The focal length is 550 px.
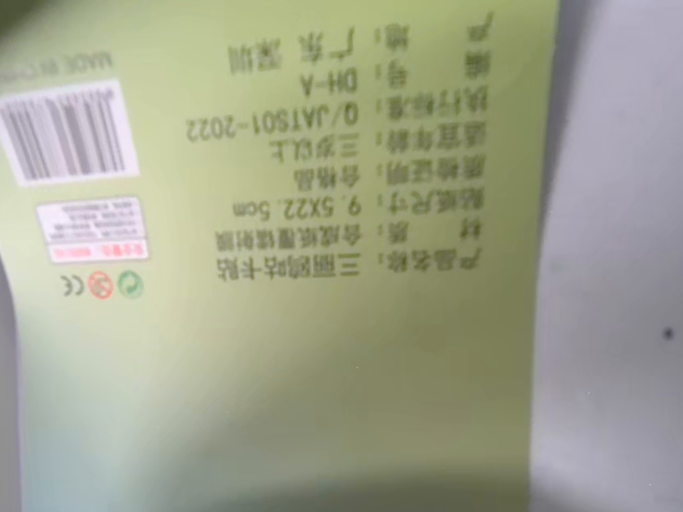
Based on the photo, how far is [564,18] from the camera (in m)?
0.077

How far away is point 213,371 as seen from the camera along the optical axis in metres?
0.083

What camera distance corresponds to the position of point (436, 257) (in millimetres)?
79

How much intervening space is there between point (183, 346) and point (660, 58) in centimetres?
6.9

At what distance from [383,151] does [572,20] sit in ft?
0.086

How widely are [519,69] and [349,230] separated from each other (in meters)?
0.028

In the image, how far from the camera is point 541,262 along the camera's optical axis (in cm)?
7.8

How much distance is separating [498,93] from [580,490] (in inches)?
2.02

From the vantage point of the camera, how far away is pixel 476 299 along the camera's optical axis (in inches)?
3.15

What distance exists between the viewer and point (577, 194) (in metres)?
0.079

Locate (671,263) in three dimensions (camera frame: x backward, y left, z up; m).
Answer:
(-0.070, -0.037, -0.002)

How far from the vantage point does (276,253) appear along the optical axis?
0.079 meters

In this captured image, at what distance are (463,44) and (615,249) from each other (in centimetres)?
3.0

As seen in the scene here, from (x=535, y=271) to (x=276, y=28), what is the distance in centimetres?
4.6

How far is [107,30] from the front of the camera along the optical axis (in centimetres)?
7.7

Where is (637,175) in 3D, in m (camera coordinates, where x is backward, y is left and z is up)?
(-0.074, -0.035, 0.008)

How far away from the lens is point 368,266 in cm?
8.0

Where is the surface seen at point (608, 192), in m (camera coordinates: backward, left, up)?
(-0.076, -0.033, 0.007)
